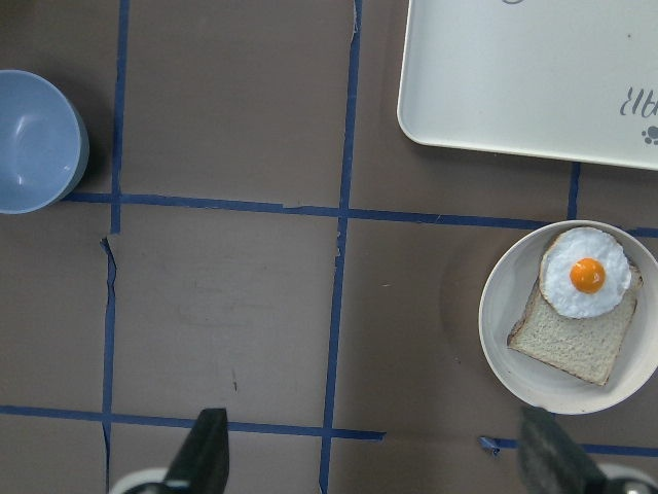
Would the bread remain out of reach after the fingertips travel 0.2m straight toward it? yes
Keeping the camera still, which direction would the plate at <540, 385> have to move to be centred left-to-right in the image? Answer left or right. left
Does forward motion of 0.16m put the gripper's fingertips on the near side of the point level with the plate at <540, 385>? yes
